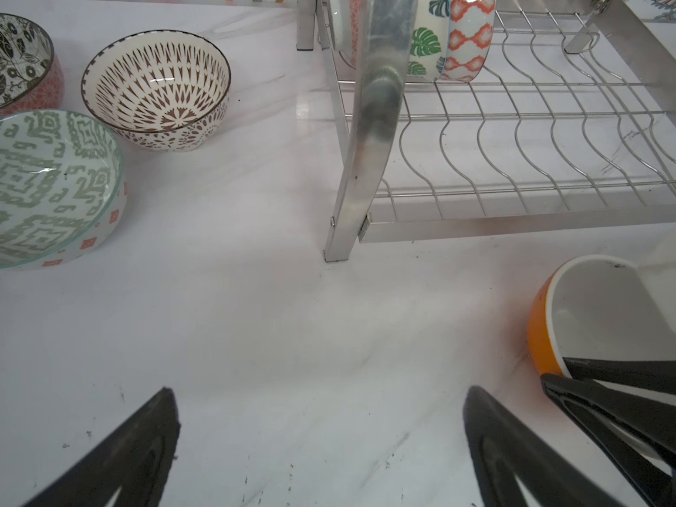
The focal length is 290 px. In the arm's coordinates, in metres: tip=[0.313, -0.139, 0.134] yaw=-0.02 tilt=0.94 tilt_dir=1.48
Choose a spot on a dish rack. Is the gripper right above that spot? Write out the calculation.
Dish rack: pixel (583, 135)
Spot straight below the gripper: (302, 402)
Gap right in the picture ≈ 0.319 m
Gap up in the picture ≈ 0.252 m
Picture right, in the arm's axes = (cos(yaw), sin(yaw)) = (cos(-0.02), sin(-0.02)) = (1.000, -0.020)
Picture up, in the arm's axes = (-sin(yaw), cos(yaw)) = (0.020, 1.000)
Move = gap right × picture right + gap up × picture up = 0.319 × (1.000, -0.020) + 0.252 × (0.020, 1.000) = (0.324, 0.246) m
New position = tip + move = (0.313, -0.139) + (0.324, 0.246) = (0.637, 0.107) m
Distance to move = √(0.324² + 0.246²) = 0.407 m
Lined up (within 0.02 m)? 0.407 ≥ 0.02, so no
